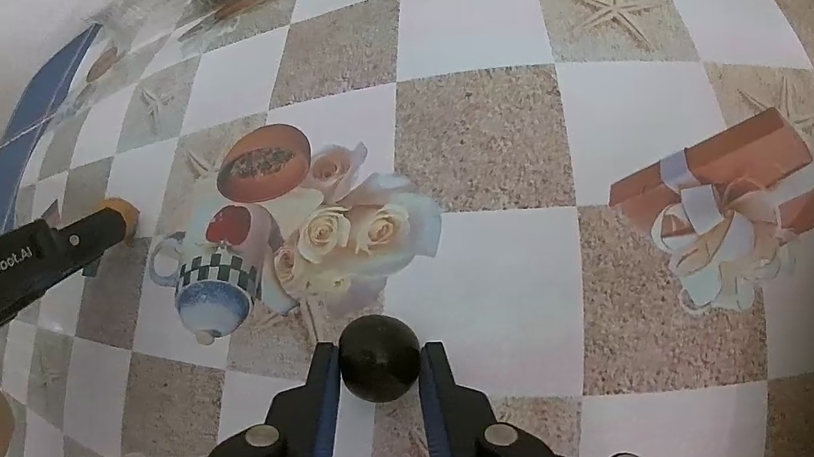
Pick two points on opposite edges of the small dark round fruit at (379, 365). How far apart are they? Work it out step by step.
Actual span: about 2.6 cm
Endpoints: (379, 315), (379, 402)
Span in pixels = 402 - 315 = 87 px
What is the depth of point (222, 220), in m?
0.19
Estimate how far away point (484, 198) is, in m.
0.14
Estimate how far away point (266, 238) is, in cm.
17.4
